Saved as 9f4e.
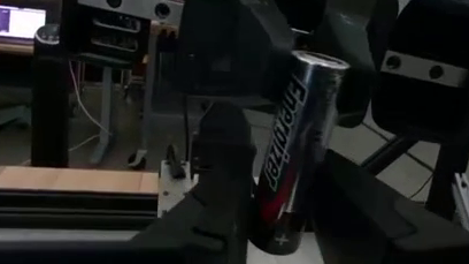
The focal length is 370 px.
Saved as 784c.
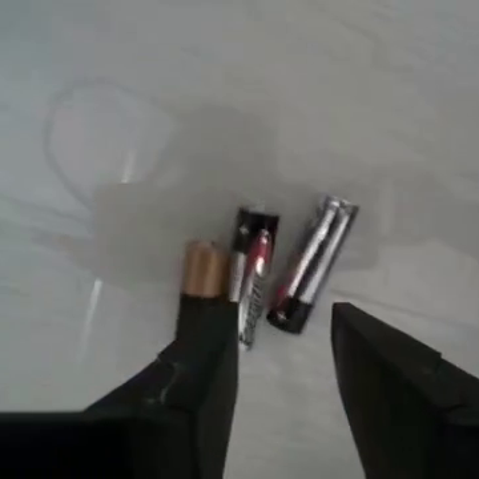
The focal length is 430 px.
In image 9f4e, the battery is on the right.
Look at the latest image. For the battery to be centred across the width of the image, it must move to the left.
